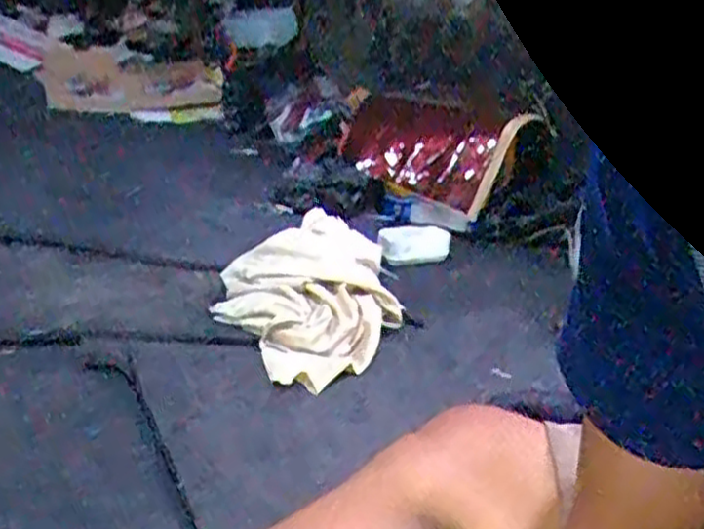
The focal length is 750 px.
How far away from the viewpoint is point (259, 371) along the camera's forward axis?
918 mm

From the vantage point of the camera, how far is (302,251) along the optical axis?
1.071 m

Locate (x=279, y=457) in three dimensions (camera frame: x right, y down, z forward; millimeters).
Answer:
(-85, 226, 883)

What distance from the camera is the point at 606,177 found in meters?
1.423

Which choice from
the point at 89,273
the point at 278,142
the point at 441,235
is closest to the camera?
the point at 89,273

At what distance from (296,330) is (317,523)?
47.6 centimetres

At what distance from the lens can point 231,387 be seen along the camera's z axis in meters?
0.888

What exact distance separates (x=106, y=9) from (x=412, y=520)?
1.972m

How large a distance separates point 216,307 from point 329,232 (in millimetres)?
208

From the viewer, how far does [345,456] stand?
938 millimetres

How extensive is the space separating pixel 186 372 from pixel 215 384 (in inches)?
1.45

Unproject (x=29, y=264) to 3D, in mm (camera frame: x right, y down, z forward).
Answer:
(-347, -1, 809)

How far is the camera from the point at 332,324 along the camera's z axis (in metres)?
0.987

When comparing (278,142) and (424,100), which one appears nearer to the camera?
(424,100)

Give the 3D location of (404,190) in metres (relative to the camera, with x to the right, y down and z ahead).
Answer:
(0.103, -0.146, 1.487)

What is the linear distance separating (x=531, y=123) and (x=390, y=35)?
0.318 m

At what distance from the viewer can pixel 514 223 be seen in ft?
4.600

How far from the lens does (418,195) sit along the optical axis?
1465 mm

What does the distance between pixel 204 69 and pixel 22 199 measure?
1.658 meters

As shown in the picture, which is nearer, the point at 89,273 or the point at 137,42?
the point at 89,273

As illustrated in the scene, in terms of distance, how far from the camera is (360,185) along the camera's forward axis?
1.434 metres

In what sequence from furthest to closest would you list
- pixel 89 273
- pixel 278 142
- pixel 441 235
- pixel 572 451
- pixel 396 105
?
pixel 278 142, pixel 396 105, pixel 441 235, pixel 89 273, pixel 572 451

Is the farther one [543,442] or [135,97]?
[135,97]
